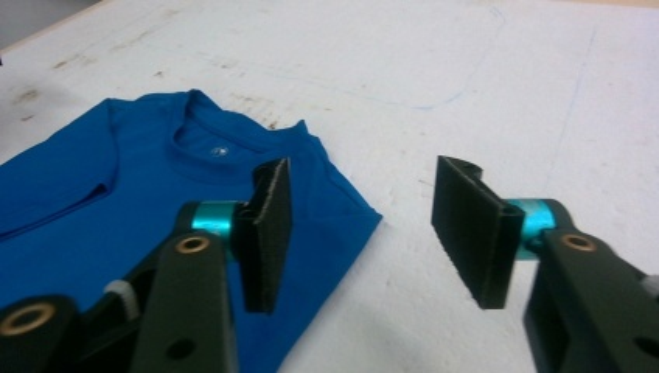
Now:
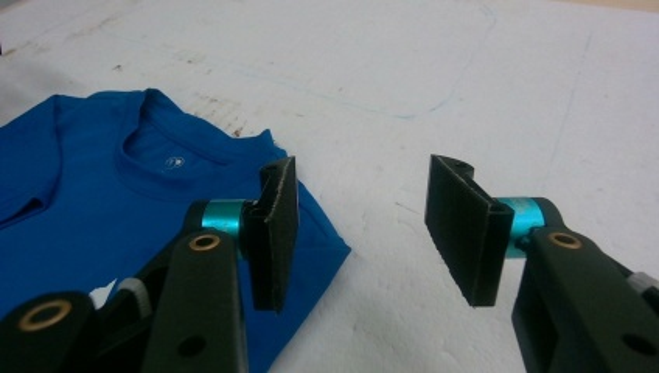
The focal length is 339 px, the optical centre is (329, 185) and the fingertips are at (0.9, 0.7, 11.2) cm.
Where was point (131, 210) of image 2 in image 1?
[184, 192]
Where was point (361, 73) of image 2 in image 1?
[382, 71]
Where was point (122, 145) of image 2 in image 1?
[172, 138]
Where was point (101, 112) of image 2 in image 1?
[150, 112]
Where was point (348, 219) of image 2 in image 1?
[378, 195]
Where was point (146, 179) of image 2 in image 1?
[196, 166]
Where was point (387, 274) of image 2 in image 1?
[415, 239]
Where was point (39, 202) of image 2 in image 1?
[104, 188]
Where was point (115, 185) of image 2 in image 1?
[168, 172]
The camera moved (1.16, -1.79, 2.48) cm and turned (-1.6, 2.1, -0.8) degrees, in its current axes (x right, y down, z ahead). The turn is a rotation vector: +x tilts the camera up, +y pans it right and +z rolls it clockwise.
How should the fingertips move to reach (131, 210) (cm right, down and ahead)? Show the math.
Match in image 1: (184, 192)
Lens distortion: small
Corrected for the turn = (184, 192) rotated by (1.6, -2.1, 0.8) degrees = (169, 180)
Parallax in x = 169 - 131 = 38 px
Pixels from centre = 169 - 329 = -160 px
Depth = (focal length * move right - pixels from centre * move ahead) / parallax = (339 * 1.16 - (-160) * 2.48) / 38 = (393.24 - (-396.8)) / 38 = 790.04 / 38 = 20.8 cm
Right of the camera = (x - centre x) * depth / focal length = (131 - 329) * 20.8 / 339 = -12.1 cm
Down from the camera = (y - centre y) * depth / focal length = (210 - 185) * 20.8 / 339 = 1.5 cm
From the fingertips = (right, down, depth) - fingertips = (-12.1, 1.5, 20.8) - (0.9, 0.7, 11.2) = (-13.0, 0.8, 9.6) cm
Between the fingers? no
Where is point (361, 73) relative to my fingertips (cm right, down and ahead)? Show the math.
Match in image 1: (382, 71)
Lens distortion: small, but the point shifts too little to triangulate reliably
Depth ≈ 26.5 cm
Right of the camera = (x - centre x) * depth / focal length = (361 - 329) * 26.5 / 339 = 2.5 cm
Down from the camera = (y - centre y) * depth / focal length = (73 - 185) * 26.5 / 339 = -8.8 cm
From the fingertips = (right, down, depth) - fingertips = (2.5, -8.8, 26.5) - (0.9, 0.7, 11.2) = (1.6, -9.5, 15.3) cm
Between the fingers? no
